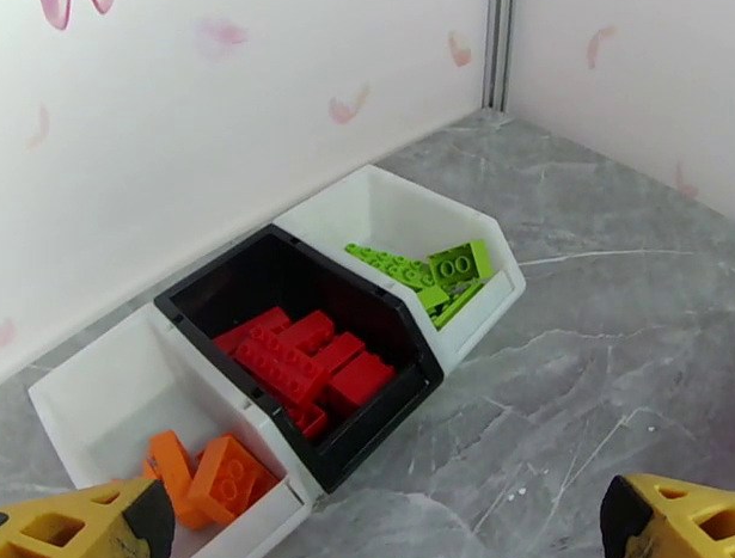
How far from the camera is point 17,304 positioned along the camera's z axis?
0.395 meters

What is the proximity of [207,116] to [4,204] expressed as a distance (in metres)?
0.224

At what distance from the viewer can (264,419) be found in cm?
27.3

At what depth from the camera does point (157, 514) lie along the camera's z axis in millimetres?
87

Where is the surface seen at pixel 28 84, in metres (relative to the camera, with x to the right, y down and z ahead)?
(-0.289, -0.160, 0.318)

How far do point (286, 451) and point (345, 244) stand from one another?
0.245 metres

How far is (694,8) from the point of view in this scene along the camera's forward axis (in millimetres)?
476

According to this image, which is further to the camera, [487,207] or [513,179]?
[513,179]

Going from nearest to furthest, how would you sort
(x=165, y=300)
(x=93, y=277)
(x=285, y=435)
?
(x=285, y=435) → (x=165, y=300) → (x=93, y=277)

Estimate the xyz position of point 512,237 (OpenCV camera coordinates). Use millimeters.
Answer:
(151, -43, 509)

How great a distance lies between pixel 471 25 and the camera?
0.679m

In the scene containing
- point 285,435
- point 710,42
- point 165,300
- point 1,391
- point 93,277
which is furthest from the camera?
point 710,42

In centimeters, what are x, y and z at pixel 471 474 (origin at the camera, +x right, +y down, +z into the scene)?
(7.1, 13.6, 32.3)

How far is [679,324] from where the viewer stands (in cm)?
40.7

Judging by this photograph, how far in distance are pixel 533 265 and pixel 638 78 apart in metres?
0.373

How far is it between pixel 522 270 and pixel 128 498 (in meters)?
0.441

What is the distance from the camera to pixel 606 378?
1.222 feet

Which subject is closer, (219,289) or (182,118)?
(219,289)

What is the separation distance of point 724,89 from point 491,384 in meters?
0.526

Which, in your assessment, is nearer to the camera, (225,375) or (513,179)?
(225,375)

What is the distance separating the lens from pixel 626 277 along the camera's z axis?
45.6 centimetres

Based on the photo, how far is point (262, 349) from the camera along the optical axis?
13.59 inches

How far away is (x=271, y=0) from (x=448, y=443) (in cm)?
44.6
